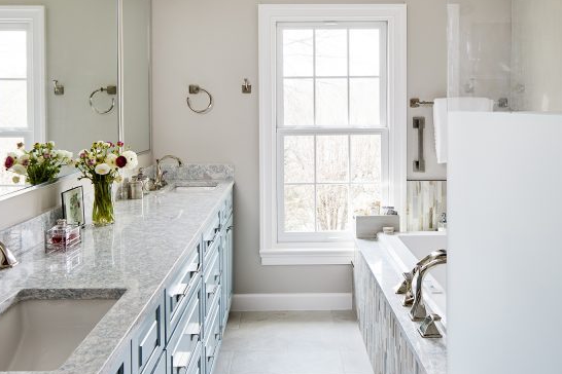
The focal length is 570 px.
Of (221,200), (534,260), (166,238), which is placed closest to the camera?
(534,260)

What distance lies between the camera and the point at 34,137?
2157mm

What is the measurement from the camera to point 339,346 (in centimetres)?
347

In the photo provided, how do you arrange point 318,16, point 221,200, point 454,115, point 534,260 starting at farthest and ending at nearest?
point 318,16 → point 221,200 → point 454,115 → point 534,260

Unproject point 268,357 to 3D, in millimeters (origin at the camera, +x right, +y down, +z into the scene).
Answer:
(-74, 983, 3330)

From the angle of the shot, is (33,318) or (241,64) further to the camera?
(241,64)

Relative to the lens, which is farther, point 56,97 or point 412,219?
point 412,219

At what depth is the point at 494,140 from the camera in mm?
1140

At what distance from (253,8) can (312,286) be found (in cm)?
201

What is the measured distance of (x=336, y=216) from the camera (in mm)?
4063

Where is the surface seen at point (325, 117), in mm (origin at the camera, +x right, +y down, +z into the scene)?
(319, -495, 3999)

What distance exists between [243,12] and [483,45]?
115 inches

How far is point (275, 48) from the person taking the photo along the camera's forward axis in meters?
3.91

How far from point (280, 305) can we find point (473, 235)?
2937 millimetres

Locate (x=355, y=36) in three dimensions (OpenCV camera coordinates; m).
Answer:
(0.53, -1.06, 3.93)

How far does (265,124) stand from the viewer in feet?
12.9

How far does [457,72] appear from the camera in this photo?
1.36 meters

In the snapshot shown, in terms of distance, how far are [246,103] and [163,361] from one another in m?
2.50

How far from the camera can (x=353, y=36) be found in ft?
12.9

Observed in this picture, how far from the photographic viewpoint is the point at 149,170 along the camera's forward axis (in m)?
3.85

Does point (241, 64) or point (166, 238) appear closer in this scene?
point (166, 238)

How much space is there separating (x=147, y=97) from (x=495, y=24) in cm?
298

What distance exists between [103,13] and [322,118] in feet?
5.57
